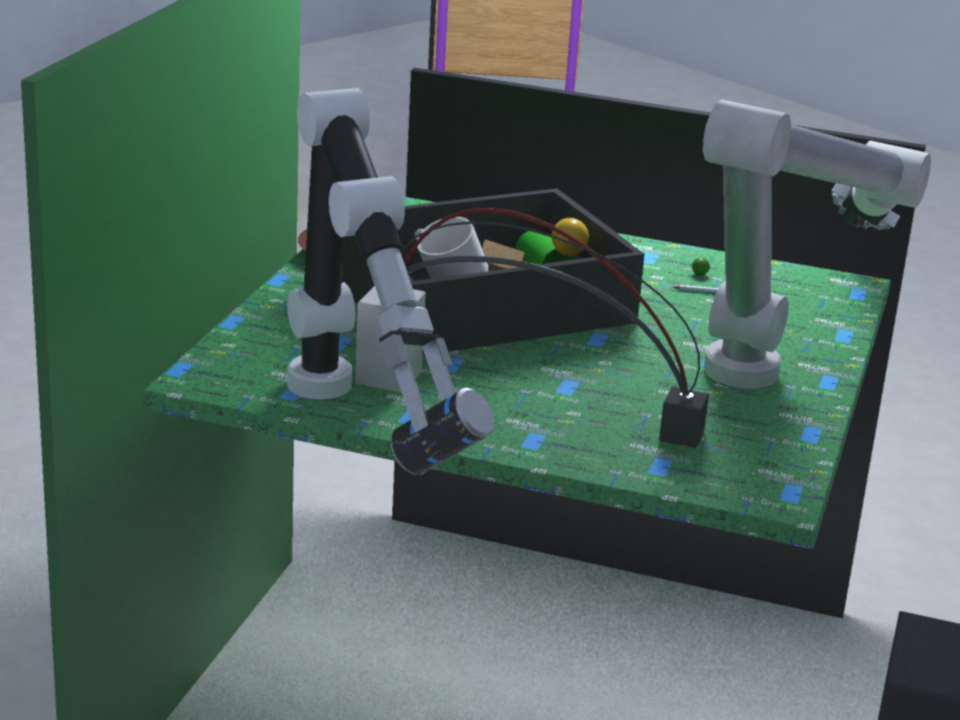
Tell me whether the ball located at (700, 266) is closer to the camera than the can located at (443, 432). Return a boolean. -> false
Give me the depth of pixel (89, 137). [m] No need to be exact. Tell me briefly. -> Approximately 2.6 metres.
Identify whichever of pixel (137, 598) and pixel (761, 263) lies farther from the camera. Tell me briefly. -> Pixel (137, 598), by depth.
How distant is the can located at (443, 432) from pixel (761, 263), in m? No need to be exact. Tell me briefly. -> 0.6 metres or so.
Out of pixel (75, 183) and pixel (482, 190), which is closer in? Tell me briefly. -> Pixel (75, 183), it seems.
